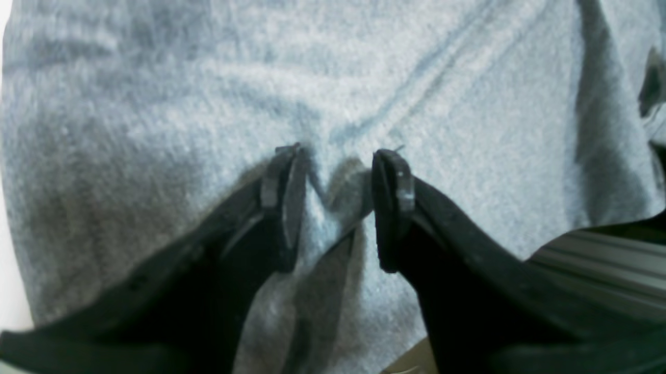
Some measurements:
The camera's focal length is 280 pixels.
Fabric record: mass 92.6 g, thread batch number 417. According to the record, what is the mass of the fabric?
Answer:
The record gives the fabric's mass as 92.6 g.
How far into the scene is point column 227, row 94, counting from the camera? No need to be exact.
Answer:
Close to 0.10 m.
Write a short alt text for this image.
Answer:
Two dark gripper fingers over a wrinkled, heathered grey-blue cloth.
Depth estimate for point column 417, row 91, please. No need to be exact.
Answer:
It's about 0.13 m away.
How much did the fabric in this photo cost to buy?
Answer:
The photo doesn't show what the fabric cost, so I can't tell.
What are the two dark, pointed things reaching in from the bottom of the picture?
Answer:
Gripper fingers
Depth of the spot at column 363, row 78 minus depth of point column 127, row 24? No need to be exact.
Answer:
0.04 m behind.
